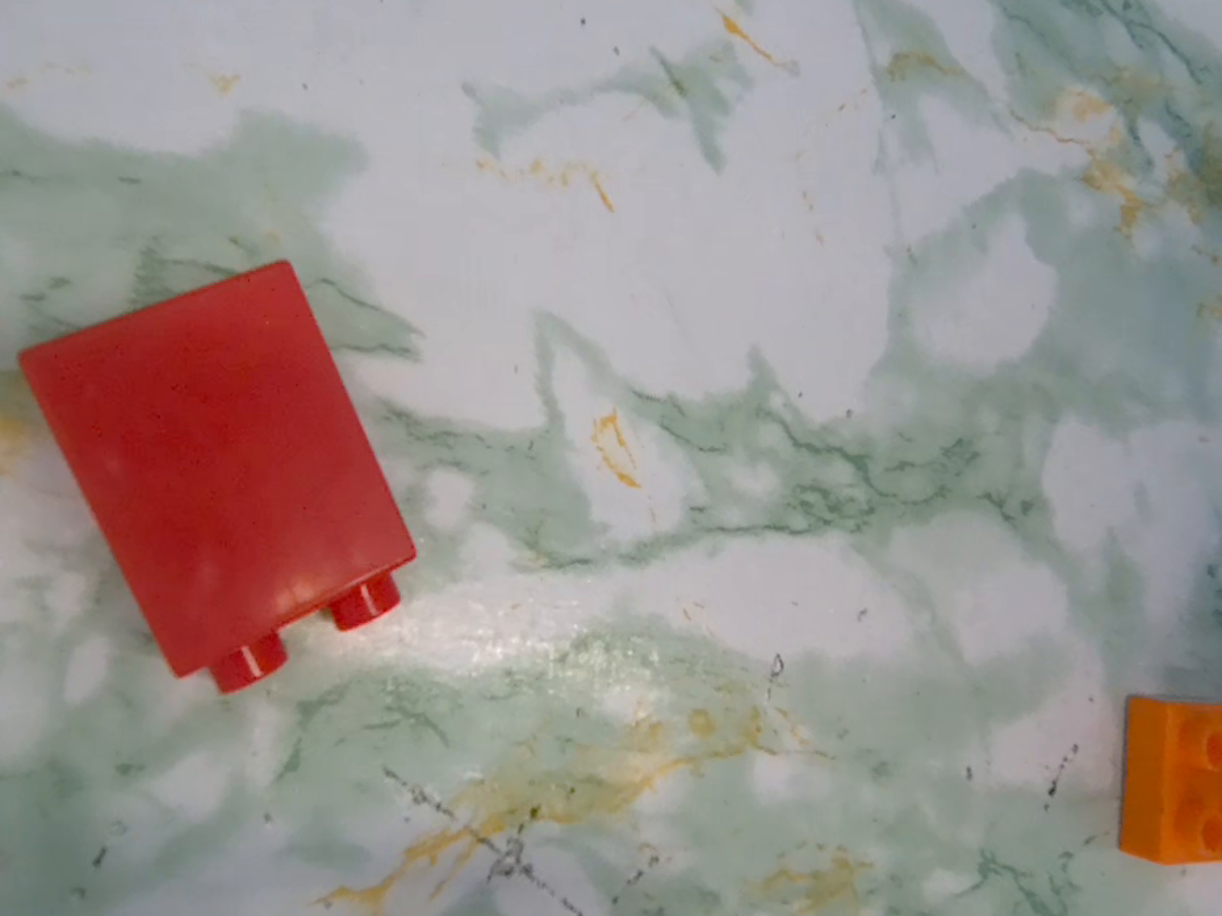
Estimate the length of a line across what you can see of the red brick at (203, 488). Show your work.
Physical size ≈ 3.2 cm
Opposite edges: (103, 533), (357, 419)
Apparent size = sqrt((357 - 103)^2 + (533 - 419)^2) = 278 px
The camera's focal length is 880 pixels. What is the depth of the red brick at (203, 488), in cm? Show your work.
Distance from the camera = focal length * physical size / apparent size = 880 * 3.2 / 278 = 10.1 cm
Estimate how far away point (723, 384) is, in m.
0.151
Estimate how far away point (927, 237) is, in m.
0.170
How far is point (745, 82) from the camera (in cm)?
15.3
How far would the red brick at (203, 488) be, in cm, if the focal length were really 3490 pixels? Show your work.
Distance from the camera = focal length * physical size / apparent size = 3490 * 3.2 / 278 = 40.2 cm
